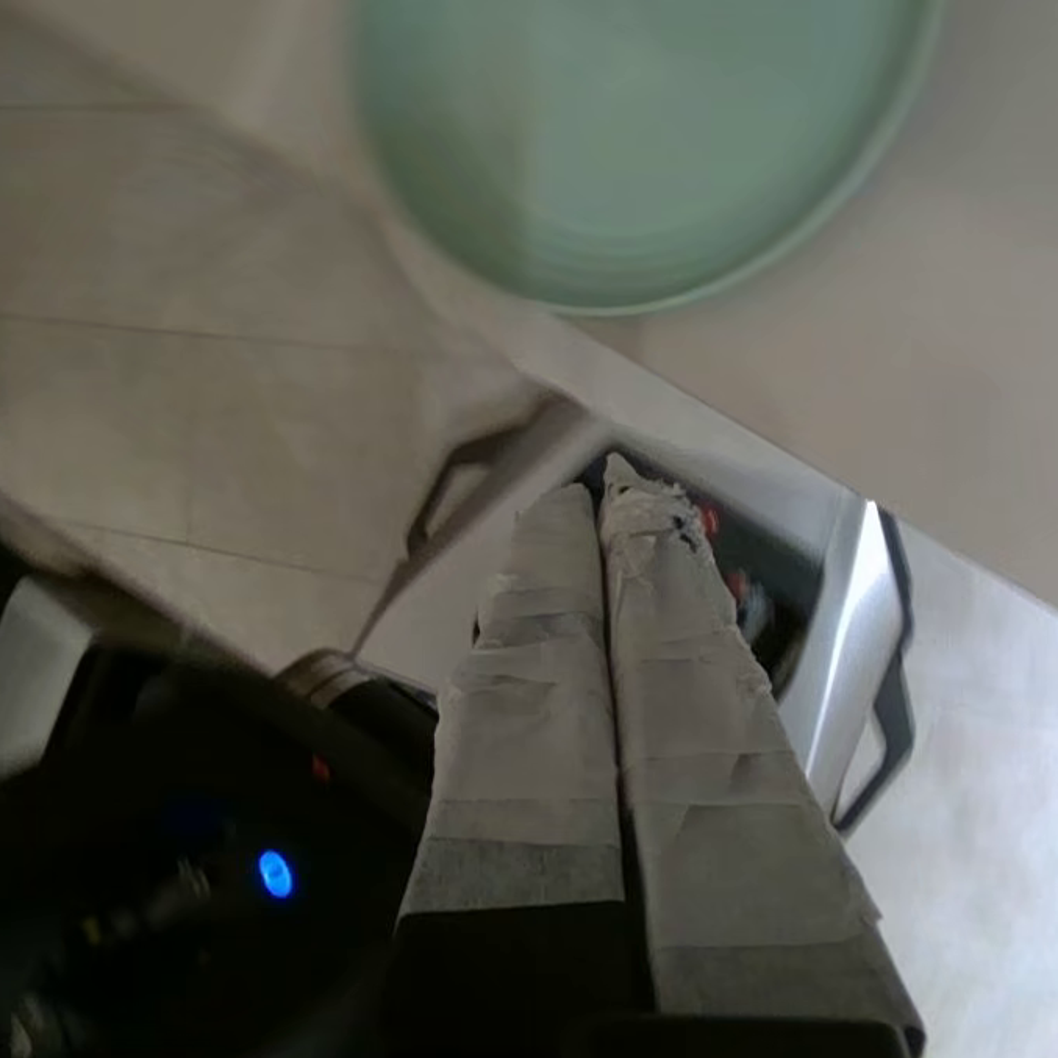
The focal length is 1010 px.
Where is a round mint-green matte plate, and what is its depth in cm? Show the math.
Location: (625, 141)
Edge pixels: (374, 156), (879, 156)
Apparent span = 879 - 374 = 505 px
Real span: about 17.7 cm
Depth = focal length * real span / apparent span = 1010 * 17.7 / 505 = 35.4 cm
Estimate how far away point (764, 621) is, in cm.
101.8
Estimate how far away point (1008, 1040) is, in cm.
124.9
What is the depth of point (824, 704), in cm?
99.1
